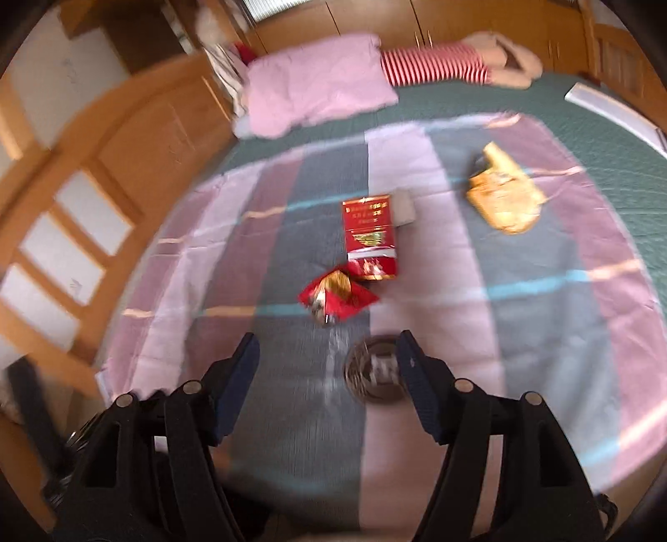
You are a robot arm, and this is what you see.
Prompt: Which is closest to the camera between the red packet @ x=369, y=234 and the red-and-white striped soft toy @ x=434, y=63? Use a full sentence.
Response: Looking at the red packet @ x=369, y=234 and the red-and-white striped soft toy @ x=434, y=63, the camera sits closer to the red packet.

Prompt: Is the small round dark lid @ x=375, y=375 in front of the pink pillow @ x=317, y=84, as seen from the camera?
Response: yes

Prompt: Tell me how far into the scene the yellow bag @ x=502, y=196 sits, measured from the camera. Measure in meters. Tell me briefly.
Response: The yellow bag @ x=502, y=196 sits 0.250 m from the camera.

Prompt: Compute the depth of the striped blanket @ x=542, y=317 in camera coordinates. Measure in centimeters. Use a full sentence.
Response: The striped blanket @ x=542, y=317 lies at roughly 19.4 cm from the camera.

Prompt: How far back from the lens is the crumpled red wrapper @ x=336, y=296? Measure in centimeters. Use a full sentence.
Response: The crumpled red wrapper @ x=336, y=296 has a depth from the camera of 26.7 cm.

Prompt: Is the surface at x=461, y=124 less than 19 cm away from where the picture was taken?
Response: no

